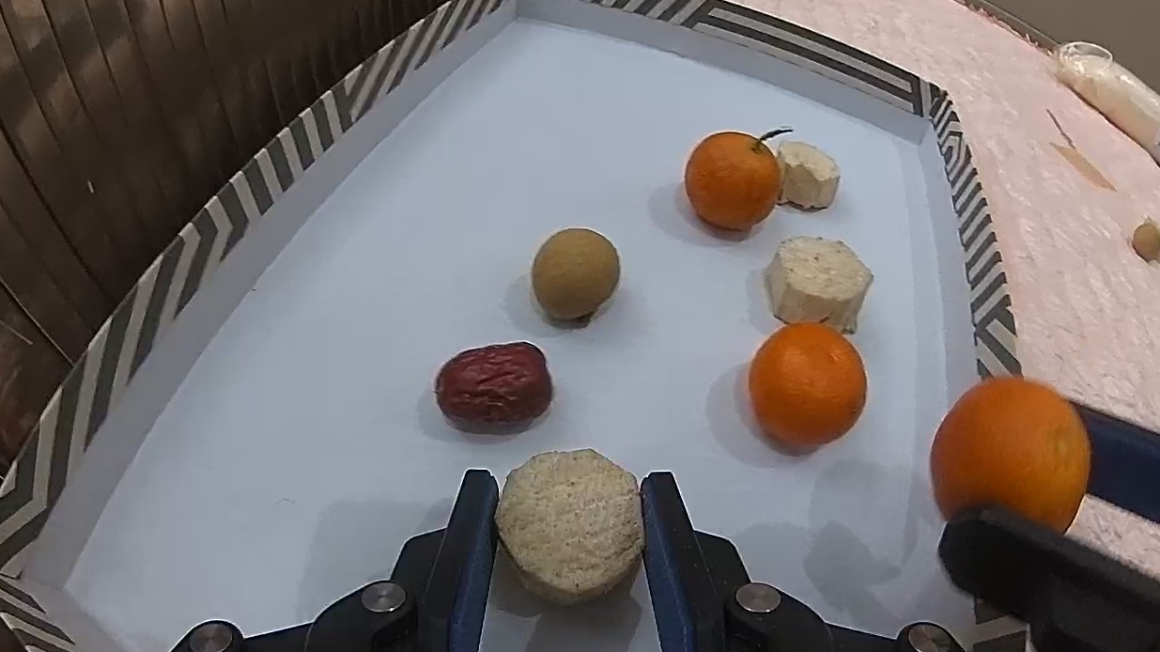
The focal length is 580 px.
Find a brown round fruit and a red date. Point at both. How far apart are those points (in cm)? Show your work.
Brown round fruit: at (576, 273), depth ≈ 14.8 cm
Red date: at (494, 386), depth ≈ 13.0 cm
Gap across the image ≈ 3.4 cm
Depth gap = 14.8 - 13.0 = 1.8 cm
Straight-line distance = √(gap across the image² + depth gap²) = √(3.4² + 1.8²) = 3.8 cm
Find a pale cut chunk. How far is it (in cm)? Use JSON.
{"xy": [569, 539], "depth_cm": 10.7}
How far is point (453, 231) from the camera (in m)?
0.178
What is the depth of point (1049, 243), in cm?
21.7
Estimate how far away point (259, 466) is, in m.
0.130
